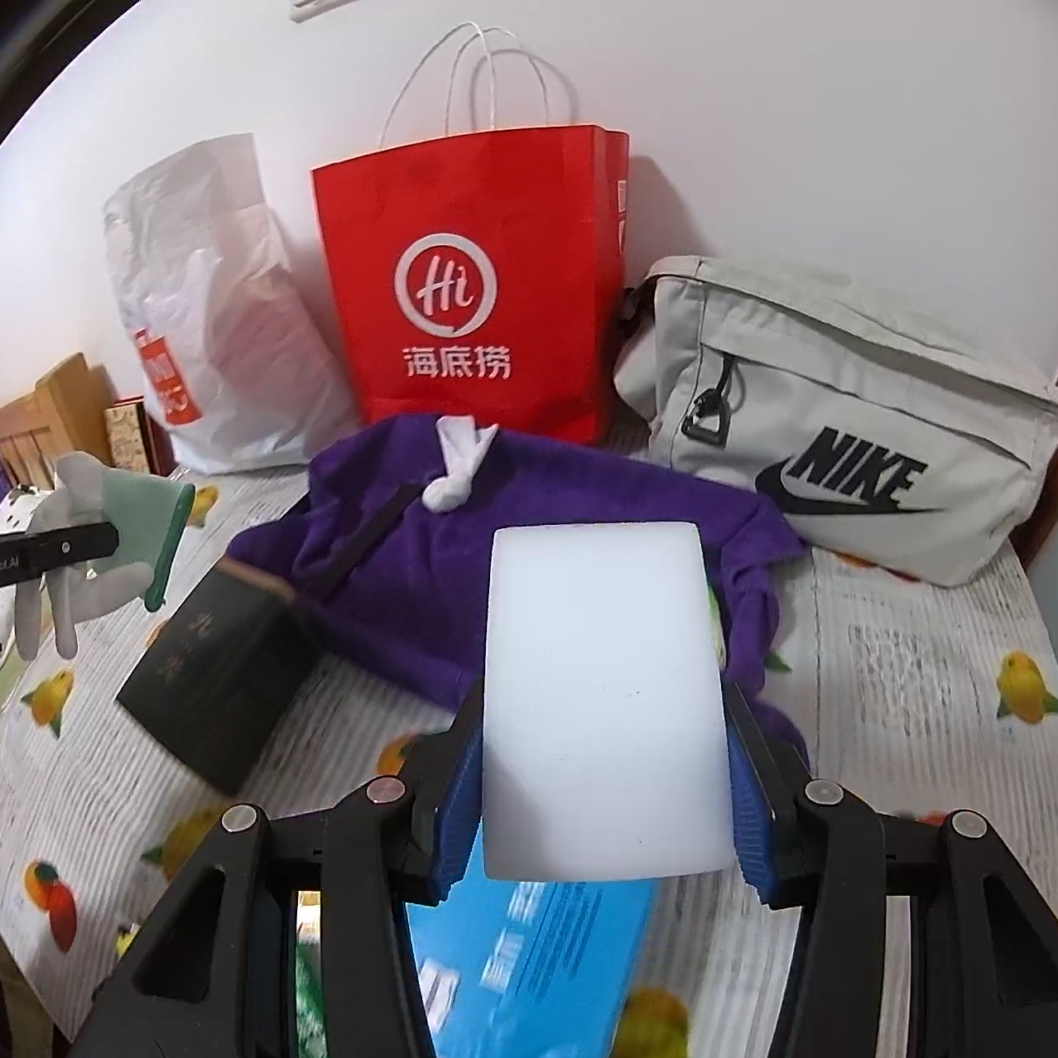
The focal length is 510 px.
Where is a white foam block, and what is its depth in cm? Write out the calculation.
Pixel: (605, 742)
Endpoints: (484, 707), (721, 697)
Apparent size = sqrt((721 - 484)^2 + (707 - 697)^2) = 237 px
Physical size: about 5.0 cm
Distance = focal length * physical size / apparent size = 510 * 5.0 / 237 = 10.8 cm
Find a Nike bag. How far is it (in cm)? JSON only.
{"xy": [905, 446], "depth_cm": 29.1}
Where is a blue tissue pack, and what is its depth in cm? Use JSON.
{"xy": [522, 965], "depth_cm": 13.2}
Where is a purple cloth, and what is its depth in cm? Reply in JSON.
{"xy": [408, 614], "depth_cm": 30.5}
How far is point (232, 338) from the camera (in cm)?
30.6
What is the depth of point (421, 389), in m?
0.399
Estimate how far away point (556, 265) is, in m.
0.308
